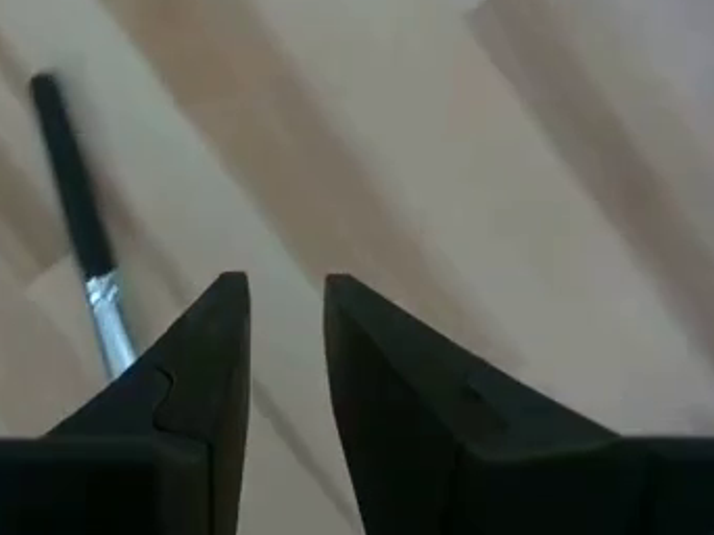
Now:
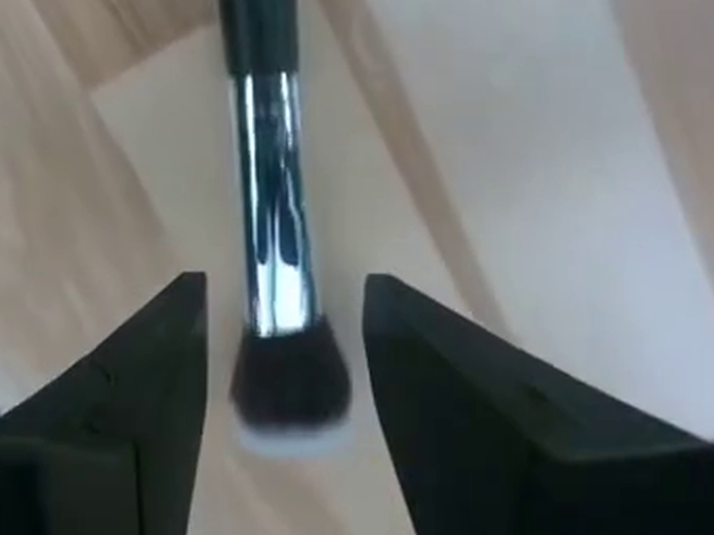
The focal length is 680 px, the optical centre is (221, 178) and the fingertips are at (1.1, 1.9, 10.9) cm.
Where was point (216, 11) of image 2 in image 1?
[71, 245]
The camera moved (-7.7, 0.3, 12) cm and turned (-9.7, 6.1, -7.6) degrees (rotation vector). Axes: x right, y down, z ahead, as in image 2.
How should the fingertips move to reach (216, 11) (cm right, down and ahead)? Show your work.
In image 1: (71, 245)
Lens distortion: small
With the camera's turn undone = (71, 245) rotated by (9.7, -6.1, 7.6) degrees = (-7, 104)
Parallax in x = -7 - 216 = -223 px
Pixels from centre = -7 - 221 = -228 px
Depth = (focal length * move right - pixels from centre * move ahead) / parallax = (680 * (-7.7) - (-228) * 12) / (-223) = (-5236 - (-2736)) / (-223) = -2500 / (-223) = 11.2 cm
Right of the camera = (x - centre x) * depth / focal length = (216 - 221) * 11.2 / 680 = -0.1 cm
Down from the camera = (y - centre y) * depth / focal length = (11 - 178) * 11.2 / 680 = -2.8 cm
Offset = (right, down, depth) - fingertips = (-0.1, -2.8, 11.2) - (1.1, 1.9, 10.9) = (-1.2, -4.7, 0.3) cm
Would closing now pinch that exact spot? no
